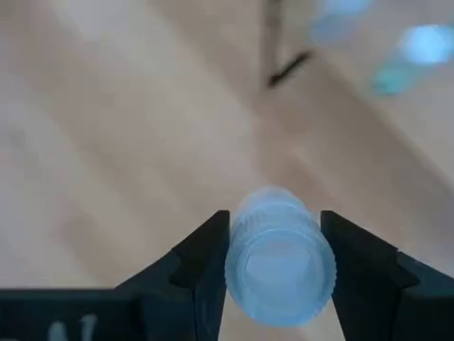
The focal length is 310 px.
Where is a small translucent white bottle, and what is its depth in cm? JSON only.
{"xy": [281, 270], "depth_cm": 8.3}
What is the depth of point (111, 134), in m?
0.394
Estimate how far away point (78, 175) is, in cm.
38.7
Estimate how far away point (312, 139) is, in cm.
39.1
